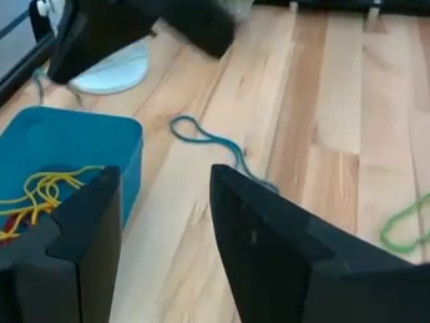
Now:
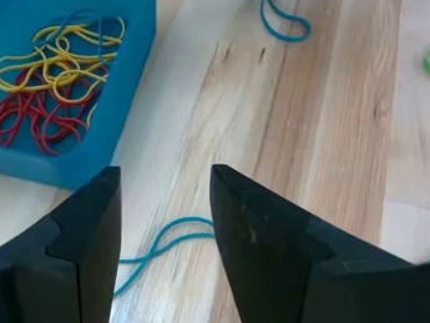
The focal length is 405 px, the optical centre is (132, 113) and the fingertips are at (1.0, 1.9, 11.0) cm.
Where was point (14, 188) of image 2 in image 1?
out of view
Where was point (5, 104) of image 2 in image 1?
out of view
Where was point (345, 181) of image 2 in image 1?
out of view
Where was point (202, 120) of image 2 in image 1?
[179, 278]
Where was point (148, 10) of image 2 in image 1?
[135, 164]
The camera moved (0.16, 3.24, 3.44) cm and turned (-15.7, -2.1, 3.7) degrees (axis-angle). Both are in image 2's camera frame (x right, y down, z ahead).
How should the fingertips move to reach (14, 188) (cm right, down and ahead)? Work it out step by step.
Match in image 1: out of view, so can't triangulate
Depth by eye: about 29.6 cm
Right of the camera = (x - centre x) * depth / focal length = (14 - 132) * 29.6 / 405 = -8.6 cm
Down from the camera = (y - centre y) * depth / focal length = (188 - 113) * 29.6 / 405 = 5.5 cm
From the fingertips = (right, down, depth) - fingertips = (-8.6, 5.5, 29.6) - (1.0, 1.9, 11.0) = (-9.6, 3.6, 18.6) cm
Between the fingers? no
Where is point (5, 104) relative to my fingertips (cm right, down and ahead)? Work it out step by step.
Match in image 1: out of view, so can't triangulate
Depth by eye: about 32.9 cm
Right of the camera = (x - centre x) * depth / focal length = (5 - 132) * 32.9 / 405 = -10.3 cm
Down from the camera = (y - centre y) * depth / focal length = (104 - 113) * 32.9 / 405 = -0.7 cm
From the fingertips = (right, down, depth) - fingertips = (-10.3, -0.7, 32.9) - (1.0, 1.9, 11.0) = (-11.3, -2.6, 21.9) cm
Between the fingers? no
